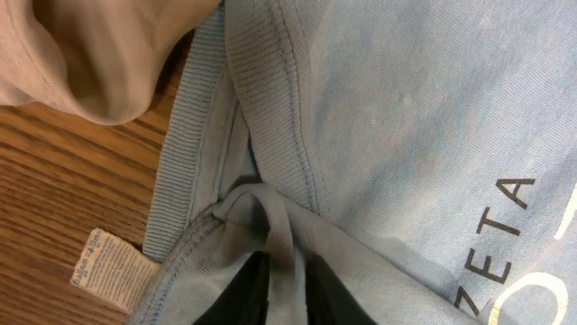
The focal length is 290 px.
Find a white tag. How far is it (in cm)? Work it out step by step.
Position in the image: (107, 270)
Edges: (81, 253), (145, 288)
Apparent span = √((145 - 81)² + (288 - 253)²) = 73 px
True span ≈ 2.7 cm
Depth = focal length × true span / apparent span = 290 × 2.7 / 73 = 10.7 cm
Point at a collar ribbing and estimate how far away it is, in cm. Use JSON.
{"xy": [185, 154], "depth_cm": 10.2}
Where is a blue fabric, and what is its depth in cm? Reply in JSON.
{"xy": [284, 244], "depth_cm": 9.5}
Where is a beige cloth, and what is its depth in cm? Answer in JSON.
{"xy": [90, 54], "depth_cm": 8.3}
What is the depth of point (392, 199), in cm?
10.7
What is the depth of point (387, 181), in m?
0.106
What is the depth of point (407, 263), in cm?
11.4
